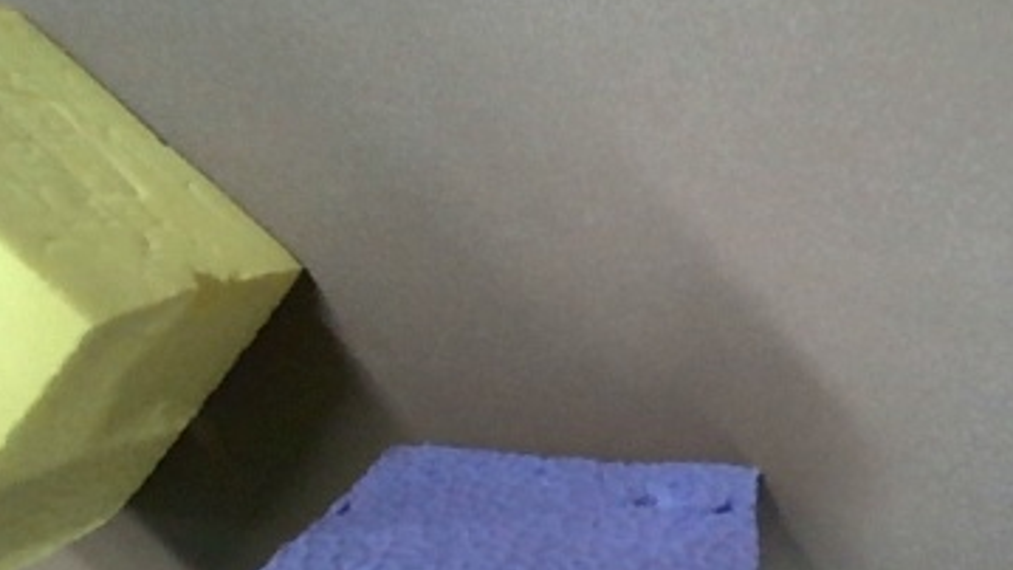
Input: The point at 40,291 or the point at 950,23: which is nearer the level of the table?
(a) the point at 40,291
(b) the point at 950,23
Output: b
